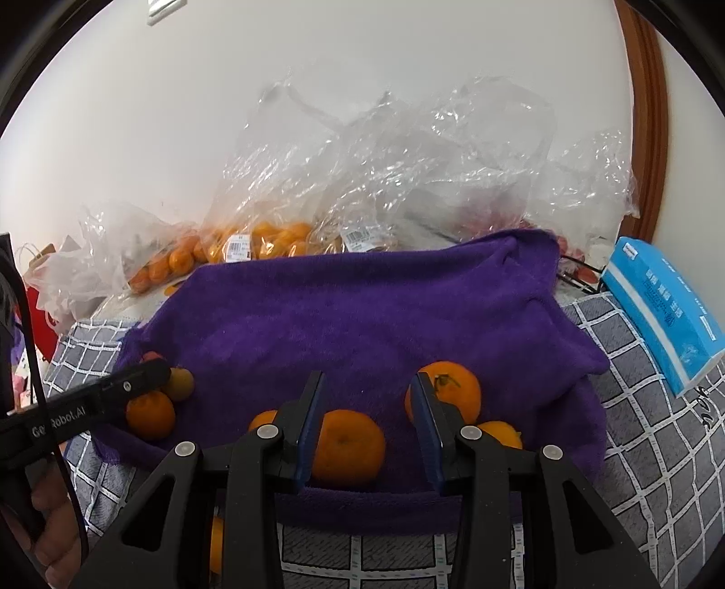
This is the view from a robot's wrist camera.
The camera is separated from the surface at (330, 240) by 29 cm.
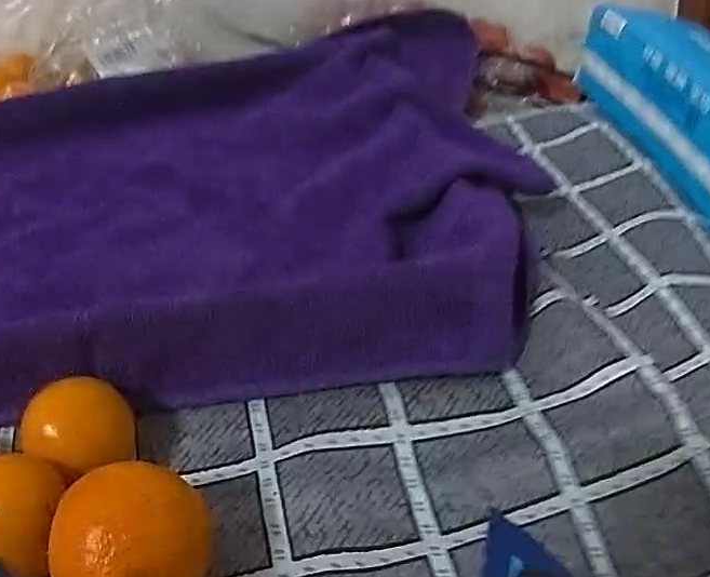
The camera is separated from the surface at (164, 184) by 30 cm.
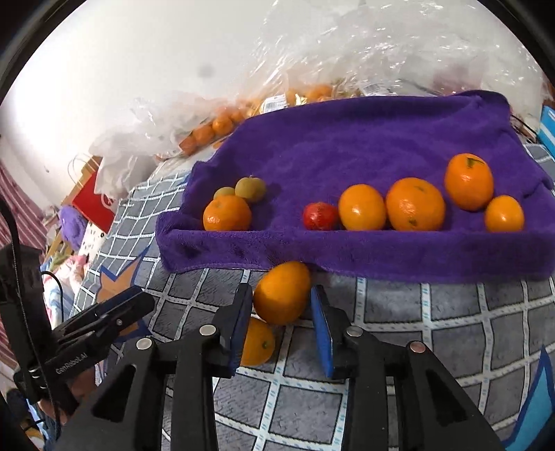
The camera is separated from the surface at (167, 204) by 28 cm.
